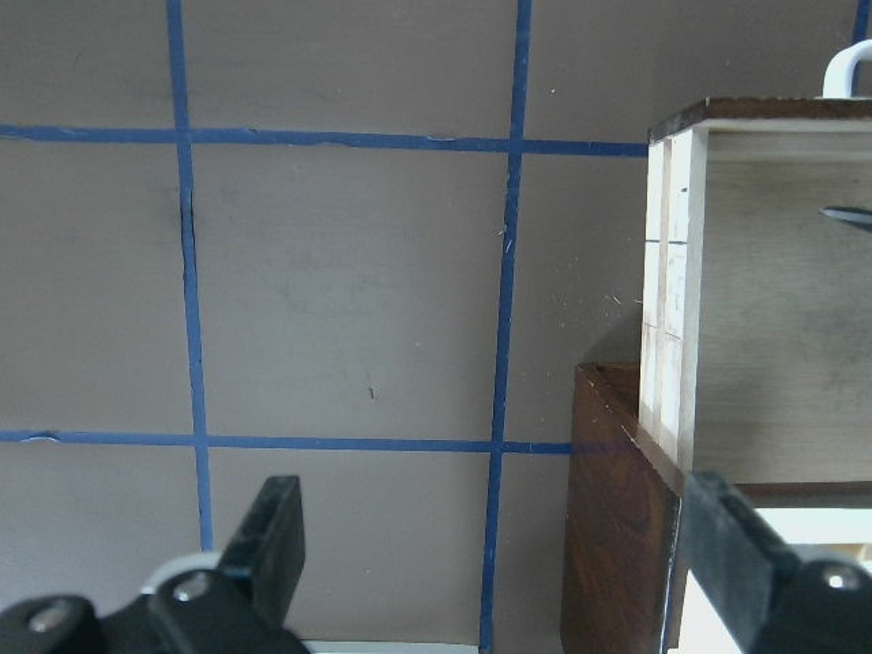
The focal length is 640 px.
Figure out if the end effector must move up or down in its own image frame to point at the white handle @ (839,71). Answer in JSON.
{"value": "up"}

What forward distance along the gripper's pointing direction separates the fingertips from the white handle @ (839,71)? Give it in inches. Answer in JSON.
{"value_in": 7.7}

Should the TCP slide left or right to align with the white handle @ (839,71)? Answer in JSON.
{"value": "right"}

